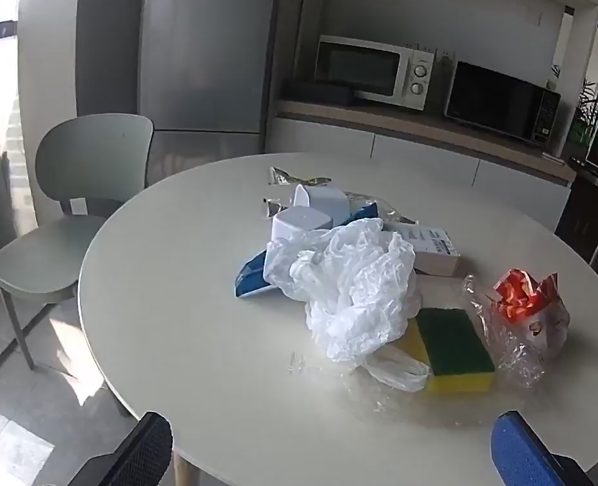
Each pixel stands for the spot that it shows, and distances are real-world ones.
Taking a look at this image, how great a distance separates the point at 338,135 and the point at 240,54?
0.521m

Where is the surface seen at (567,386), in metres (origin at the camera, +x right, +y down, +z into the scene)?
(0.238, 0.119, 0.279)

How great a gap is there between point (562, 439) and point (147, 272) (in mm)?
403

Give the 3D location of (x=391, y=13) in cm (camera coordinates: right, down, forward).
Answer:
(40.5, -111.1, 163.7)

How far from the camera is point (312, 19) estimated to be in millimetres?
1567

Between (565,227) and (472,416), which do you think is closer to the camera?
(472,416)

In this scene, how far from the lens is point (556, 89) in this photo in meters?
1.420

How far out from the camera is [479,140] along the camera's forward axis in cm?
137.6

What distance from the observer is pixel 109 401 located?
1022mm

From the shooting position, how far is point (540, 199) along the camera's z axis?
1352 mm

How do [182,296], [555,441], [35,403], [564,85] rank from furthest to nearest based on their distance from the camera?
[564,85], [35,403], [182,296], [555,441]

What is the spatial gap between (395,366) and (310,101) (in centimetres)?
149.5

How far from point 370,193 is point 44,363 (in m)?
1.191

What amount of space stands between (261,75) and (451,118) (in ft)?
2.587

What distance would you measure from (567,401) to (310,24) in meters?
1.719

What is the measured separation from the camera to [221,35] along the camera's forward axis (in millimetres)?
1445

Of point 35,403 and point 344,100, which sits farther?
point 344,100

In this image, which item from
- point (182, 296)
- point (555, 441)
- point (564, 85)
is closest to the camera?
point (555, 441)

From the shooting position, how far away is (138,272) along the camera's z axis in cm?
37.9

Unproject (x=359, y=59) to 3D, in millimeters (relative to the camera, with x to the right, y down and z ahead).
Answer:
(238, -791, 1565)

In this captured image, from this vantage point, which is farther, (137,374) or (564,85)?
(564,85)

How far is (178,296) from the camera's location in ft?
1.159

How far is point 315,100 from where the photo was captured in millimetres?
1589
